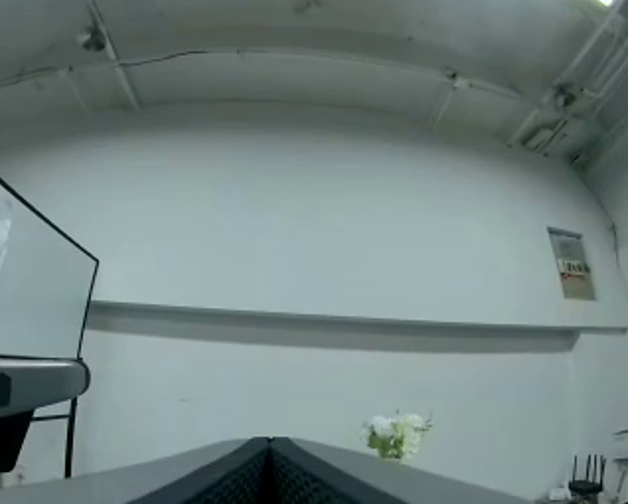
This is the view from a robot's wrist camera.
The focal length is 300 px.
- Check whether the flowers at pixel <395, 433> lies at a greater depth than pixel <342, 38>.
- no
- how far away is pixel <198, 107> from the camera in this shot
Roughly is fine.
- 2.1 meters
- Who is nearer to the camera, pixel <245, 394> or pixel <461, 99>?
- pixel <245, 394>
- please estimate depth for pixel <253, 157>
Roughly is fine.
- 1.9 meters
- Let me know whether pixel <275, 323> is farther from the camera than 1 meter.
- yes
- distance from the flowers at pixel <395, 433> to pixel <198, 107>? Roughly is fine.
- 2.4 meters
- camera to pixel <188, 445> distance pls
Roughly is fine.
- 1.3 meters
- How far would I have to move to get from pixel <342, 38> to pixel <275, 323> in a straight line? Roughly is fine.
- 1.9 meters
